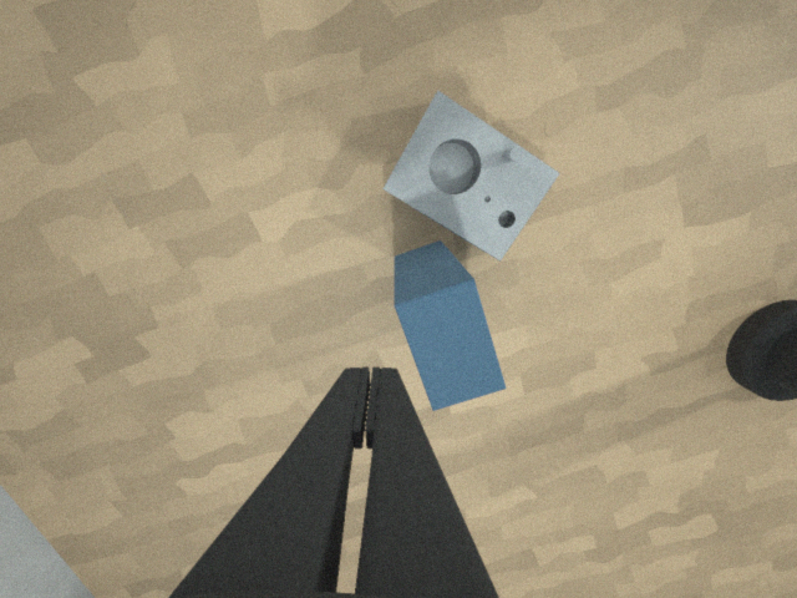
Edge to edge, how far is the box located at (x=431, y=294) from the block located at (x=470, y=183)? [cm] 1 cm.
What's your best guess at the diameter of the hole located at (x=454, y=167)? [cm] 4 cm.
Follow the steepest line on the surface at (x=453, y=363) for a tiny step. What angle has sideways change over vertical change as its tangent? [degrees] 90 degrees.
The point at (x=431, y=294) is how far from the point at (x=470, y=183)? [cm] 13 cm.
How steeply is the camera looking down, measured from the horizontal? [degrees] 73 degrees.
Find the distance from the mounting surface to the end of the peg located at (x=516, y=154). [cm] 2 cm.
